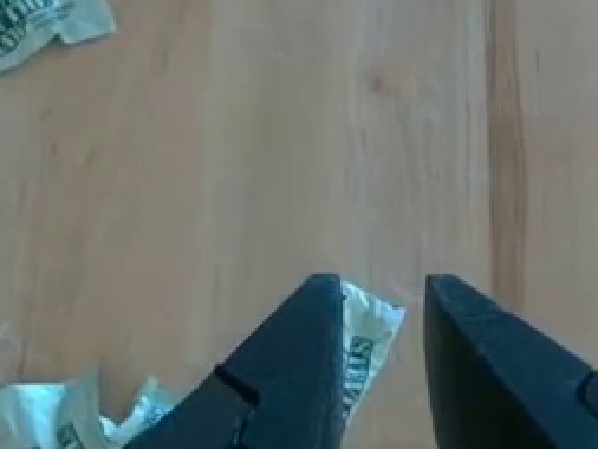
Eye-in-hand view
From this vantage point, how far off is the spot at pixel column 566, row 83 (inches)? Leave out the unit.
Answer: 9.4
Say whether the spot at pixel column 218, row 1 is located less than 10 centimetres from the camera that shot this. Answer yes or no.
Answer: no
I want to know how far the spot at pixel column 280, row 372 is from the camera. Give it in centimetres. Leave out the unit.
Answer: 7.6
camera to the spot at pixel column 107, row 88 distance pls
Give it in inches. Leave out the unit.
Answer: 9.2
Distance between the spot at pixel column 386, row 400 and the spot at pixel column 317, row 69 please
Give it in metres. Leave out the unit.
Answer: 0.101
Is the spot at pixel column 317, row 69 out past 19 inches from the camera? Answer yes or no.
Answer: no
